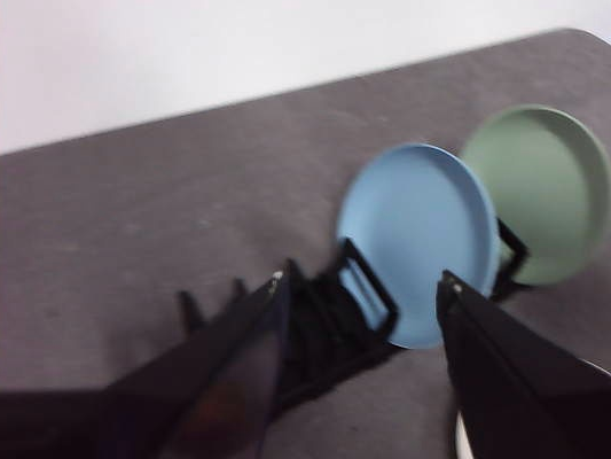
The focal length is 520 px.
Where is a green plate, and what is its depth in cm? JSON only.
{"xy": [547, 174], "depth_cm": 58.5}
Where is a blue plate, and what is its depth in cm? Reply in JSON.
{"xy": [417, 212], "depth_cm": 53.6}
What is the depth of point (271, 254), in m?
0.623
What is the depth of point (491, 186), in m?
0.614
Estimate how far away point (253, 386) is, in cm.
10.0
